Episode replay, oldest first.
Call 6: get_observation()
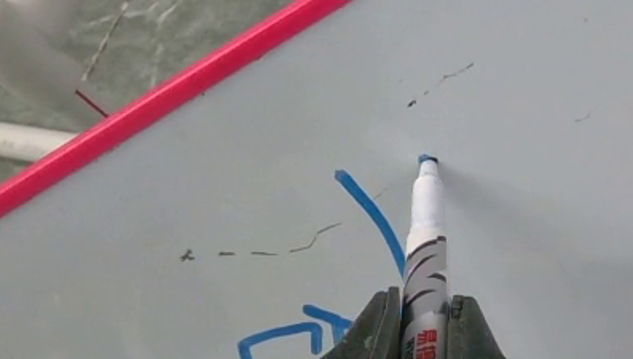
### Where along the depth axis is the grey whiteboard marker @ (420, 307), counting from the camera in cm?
Depth: 13.1 cm.

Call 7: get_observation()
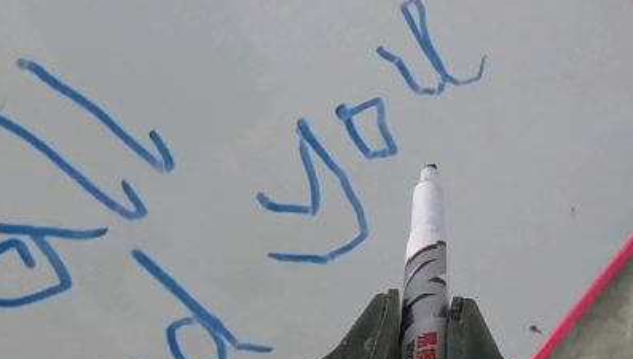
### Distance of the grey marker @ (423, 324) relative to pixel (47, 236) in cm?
Roughly 18.7 cm in a straight line.

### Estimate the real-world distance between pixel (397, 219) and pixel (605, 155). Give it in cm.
Approximately 10.3 cm.

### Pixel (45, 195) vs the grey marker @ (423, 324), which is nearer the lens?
I'd say the grey marker @ (423, 324).

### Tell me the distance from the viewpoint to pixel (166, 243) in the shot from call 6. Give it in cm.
The depth is 19.0 cm.

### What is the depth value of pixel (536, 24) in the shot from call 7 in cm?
28.0 cm.

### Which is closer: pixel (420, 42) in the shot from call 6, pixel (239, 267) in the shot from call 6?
Pixel (420, 42) in the shot from call 6 is closer.

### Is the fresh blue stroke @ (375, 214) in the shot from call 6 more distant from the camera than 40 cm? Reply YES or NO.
NO

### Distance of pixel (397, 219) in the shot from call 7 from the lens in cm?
29.4 cm, roughly.

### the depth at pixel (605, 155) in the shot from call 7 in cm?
30.5 cm or so.

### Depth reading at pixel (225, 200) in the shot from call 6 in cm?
About 18.5 cm from the camera.

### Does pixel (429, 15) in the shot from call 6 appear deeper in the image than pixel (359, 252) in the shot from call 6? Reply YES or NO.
NO

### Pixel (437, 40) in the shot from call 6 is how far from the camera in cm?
Approximately 16.8 cm.

